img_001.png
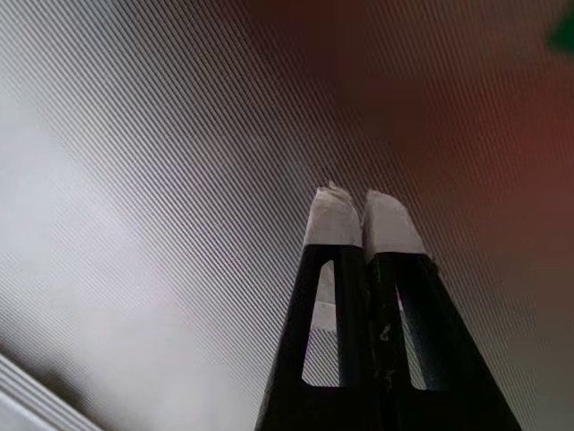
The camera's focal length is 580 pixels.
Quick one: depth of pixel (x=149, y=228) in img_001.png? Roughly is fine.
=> 687mm.
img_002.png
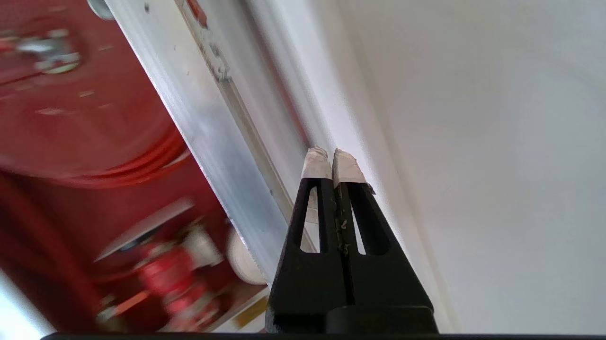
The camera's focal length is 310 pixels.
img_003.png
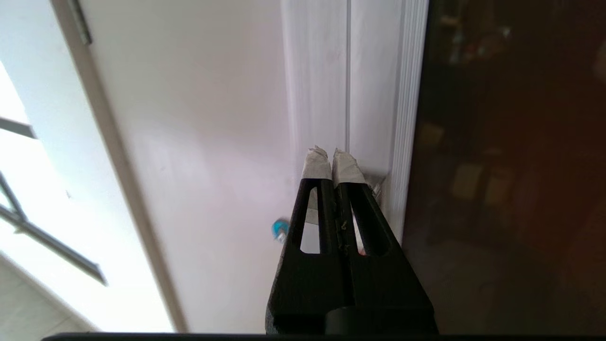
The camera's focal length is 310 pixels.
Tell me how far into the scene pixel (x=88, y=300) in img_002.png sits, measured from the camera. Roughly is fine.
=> 627mm.
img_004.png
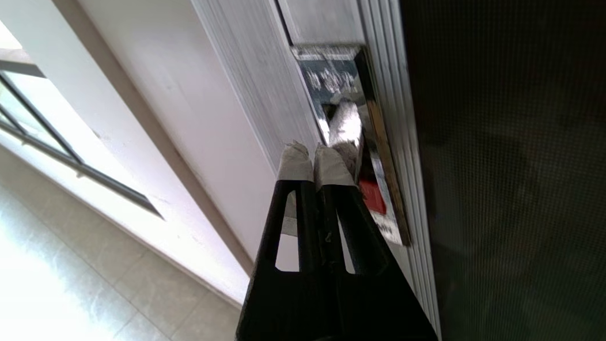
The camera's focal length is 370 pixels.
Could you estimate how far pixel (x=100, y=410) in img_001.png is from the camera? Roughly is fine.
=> 1096mm.
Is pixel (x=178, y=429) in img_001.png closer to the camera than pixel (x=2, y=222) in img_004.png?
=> Yes.
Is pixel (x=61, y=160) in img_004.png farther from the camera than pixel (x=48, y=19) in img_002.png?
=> Yes.
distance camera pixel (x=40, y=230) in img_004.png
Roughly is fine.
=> 2623mm.
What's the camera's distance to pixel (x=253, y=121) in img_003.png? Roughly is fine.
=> 485mm.
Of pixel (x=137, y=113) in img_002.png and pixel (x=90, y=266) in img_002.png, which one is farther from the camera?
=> Pixel (x=90, y=266) in img_002.png.
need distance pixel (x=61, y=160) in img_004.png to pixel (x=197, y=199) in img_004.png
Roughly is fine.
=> 1714mm.
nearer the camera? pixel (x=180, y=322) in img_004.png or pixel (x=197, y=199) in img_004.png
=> Pixel (x=197, y=199) in img_004.png.
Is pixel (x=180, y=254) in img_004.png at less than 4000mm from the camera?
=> Yes.
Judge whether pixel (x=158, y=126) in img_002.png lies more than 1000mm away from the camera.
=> No.
